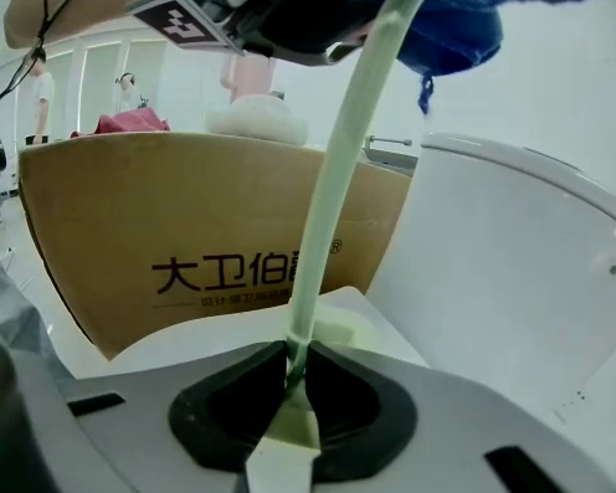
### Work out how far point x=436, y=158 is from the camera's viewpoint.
241mm.

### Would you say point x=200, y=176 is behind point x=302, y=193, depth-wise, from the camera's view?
No.

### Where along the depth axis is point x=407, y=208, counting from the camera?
296mm.

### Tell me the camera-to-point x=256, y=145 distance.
254mm.

